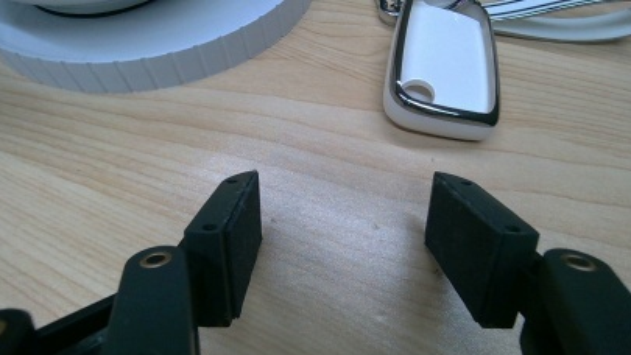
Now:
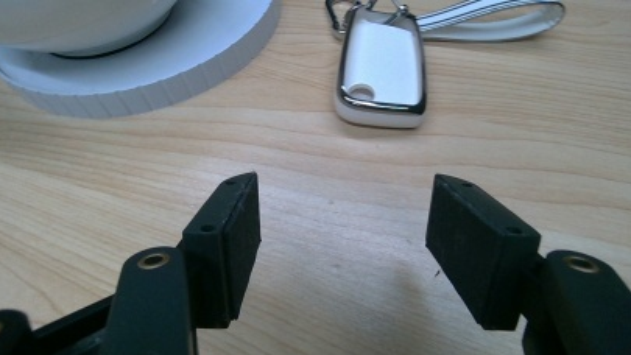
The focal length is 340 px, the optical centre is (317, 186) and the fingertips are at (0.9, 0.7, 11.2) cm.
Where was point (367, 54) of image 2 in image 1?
[426, 44]
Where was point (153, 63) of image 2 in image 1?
[162, 30]
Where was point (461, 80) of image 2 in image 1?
[533, 86]
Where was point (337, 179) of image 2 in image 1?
[382, 197]
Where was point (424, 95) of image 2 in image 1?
[497, 103]
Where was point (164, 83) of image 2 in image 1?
[175, 56]
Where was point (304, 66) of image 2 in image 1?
[344, 51]
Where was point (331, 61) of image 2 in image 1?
[376, 48]
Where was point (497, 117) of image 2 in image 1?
[578, 136]
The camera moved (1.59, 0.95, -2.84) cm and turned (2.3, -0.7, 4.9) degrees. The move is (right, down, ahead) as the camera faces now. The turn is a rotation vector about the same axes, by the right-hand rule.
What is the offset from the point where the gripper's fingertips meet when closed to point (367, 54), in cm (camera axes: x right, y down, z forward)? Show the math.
Same point in image 1: (426, 44)
Lens distortion: small
Without the rotation = (426, 44) rotated by (-2.3, 0.7, -4.9) degrees = (417, 50)
Disparity in x = 417 - 367 = 50 px
Pixels from centre = 417 - 317 = 100 px
Depth = (focal length * move right - pixels from centre * move ahead) / disparity = (340 * 1.59 - 100 * (-2.84)) / 50 = (540.6 - (-284)) / 50 = 824.6 / 50 = 16.5 cm
Right of the camera = (x - centre x) * depth / focal length = (367 - 317) * 16.5 / 340 = 2.4 cm
Down from the camera = (y - centre y) * depth / focal length = (54 - 186) * 16.5 / 340 = -6.4 cm
Offset = (right, down, depth) - fingertips = (2.4, -6.4, 16.5) - (0.9, 0.7, 11.2) = (1.5, -7.1, 5.3) cm
Between the fingers? no
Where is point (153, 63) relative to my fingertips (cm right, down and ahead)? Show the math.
Same point in image 1: (162, 30)
Lens distortion: small
Without the rotation = (162, 30) rotated by (-2.3, 0.7, -4.9) degrees = (158, 60)
Disparity in x = 158 - 153 = 5 px, too small to triangulate
Depth: about 16.9 cm
Right of the camera = (x - centre x) * depth / focal length = (153 - 317) * 16.9 / 340 = -8.2 cm
Down from the camera = (y - centre y) * depth / focal length = (63 - 186) * 16.9 / 340 = -6.1 cm
Offset = (right, down, depth) - fingertips = (-8.2, -6.1, 16.9) - (0.9, 0.7, 11.2) = (-9.1, -6.8, 5.7) cm
Between the fingers? no
